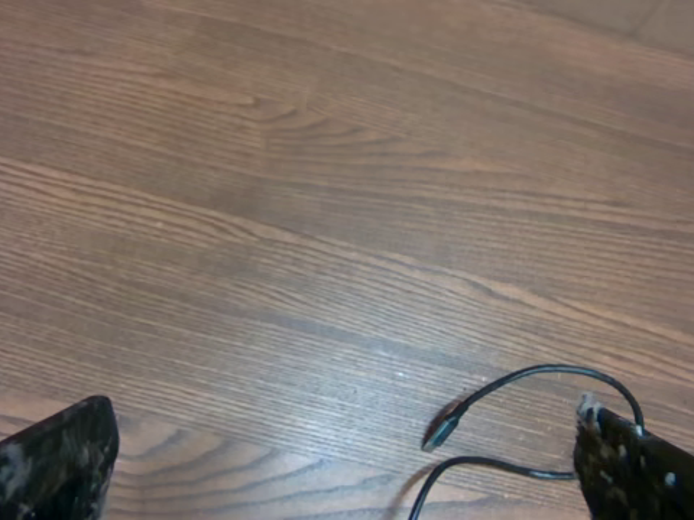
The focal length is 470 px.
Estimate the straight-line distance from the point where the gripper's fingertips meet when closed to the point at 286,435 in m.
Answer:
0.24

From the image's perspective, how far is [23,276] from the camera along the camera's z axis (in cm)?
33.0

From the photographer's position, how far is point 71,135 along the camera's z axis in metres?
0.38

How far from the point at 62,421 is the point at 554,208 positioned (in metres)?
0.44

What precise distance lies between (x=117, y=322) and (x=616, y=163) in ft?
1.57

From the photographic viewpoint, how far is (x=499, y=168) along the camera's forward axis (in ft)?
1.45

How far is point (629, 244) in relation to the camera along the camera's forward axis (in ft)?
1.42

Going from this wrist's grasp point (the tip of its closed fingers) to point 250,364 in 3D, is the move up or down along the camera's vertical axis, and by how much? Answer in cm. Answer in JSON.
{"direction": "down", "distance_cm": 4.0}

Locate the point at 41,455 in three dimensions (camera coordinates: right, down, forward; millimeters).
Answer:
(-47, 30, 73)

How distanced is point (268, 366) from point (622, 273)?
322 millimetres

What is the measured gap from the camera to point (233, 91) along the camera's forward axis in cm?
42.7

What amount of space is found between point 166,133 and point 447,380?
0.30 m

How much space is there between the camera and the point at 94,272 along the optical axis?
1.113ft

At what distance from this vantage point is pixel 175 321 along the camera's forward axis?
1.098 ft

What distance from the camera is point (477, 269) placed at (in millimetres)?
394

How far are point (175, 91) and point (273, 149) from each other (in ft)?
0.34

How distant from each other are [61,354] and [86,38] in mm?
290

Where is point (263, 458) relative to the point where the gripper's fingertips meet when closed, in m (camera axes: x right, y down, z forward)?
(-0.055, 0.096, 0.213)

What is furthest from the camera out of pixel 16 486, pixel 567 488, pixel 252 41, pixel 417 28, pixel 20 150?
pixel 417 28

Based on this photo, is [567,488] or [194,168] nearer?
[567,488]

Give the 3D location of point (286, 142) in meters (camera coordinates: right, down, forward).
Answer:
(-0.053, -0.103, 0.414)

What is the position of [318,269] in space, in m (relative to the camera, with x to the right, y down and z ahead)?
(-0.022, 0.007, 0.369)

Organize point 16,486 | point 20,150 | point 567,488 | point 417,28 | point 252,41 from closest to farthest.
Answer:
point 16,486, point 567,488, point 20,150, point 252,41, point 417,28

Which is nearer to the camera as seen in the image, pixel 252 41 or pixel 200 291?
pixel 200 291

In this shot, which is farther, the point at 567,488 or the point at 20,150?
the point at 20,150

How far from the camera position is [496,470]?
0.33 m

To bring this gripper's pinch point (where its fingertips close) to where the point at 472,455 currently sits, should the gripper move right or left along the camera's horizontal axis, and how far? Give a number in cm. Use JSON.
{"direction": "right", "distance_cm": 8.8}
